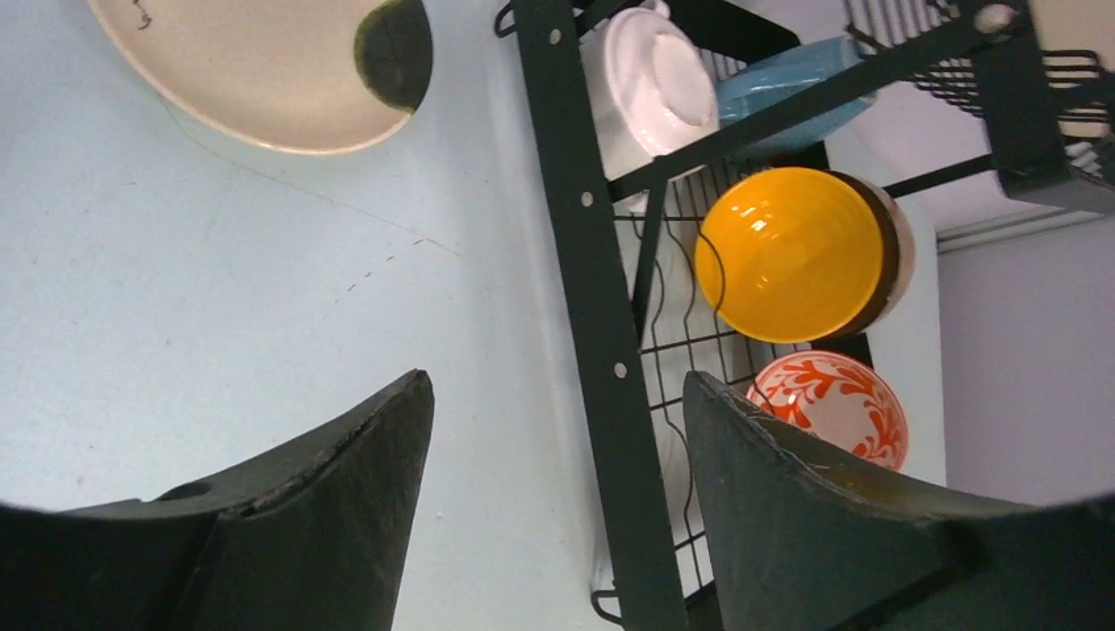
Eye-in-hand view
After turning this image 90 degrees to the left, is the yellow bowl at (792, 237) in the top or bottom half?
Answer:
Top
Which half of a non-mirrored copy of this photo contains the yellow bowl at (792, 237), left or right?
Answer:
Right
